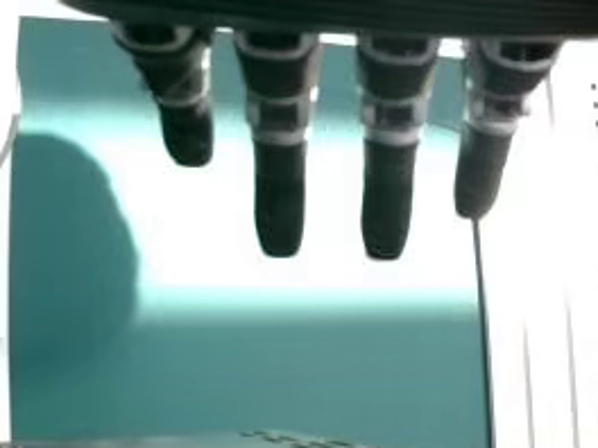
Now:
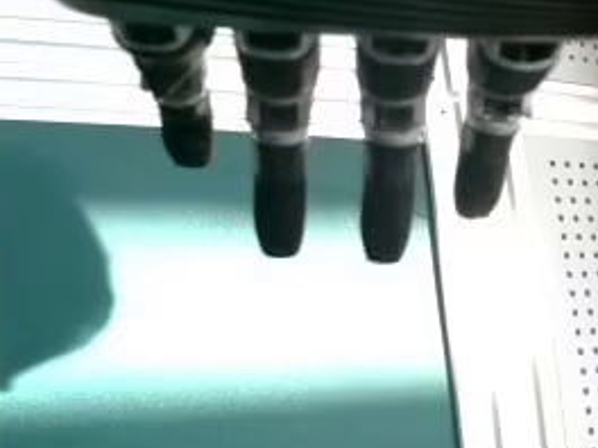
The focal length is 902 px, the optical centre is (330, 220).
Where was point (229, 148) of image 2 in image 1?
hidden
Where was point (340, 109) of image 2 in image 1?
hidden
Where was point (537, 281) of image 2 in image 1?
[572, 202]
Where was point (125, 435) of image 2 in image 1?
[153, 339]
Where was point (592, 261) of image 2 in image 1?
out of view
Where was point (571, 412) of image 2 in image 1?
out of view
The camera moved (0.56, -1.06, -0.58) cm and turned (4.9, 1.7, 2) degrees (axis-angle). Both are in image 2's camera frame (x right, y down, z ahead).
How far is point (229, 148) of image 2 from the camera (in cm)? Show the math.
In image 1: hidden, so can't triangulate
Depth ~ 65.3 cm
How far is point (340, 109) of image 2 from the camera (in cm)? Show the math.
In image 1: hidden, so can't triangulate
Depth ~ 70.0 cm
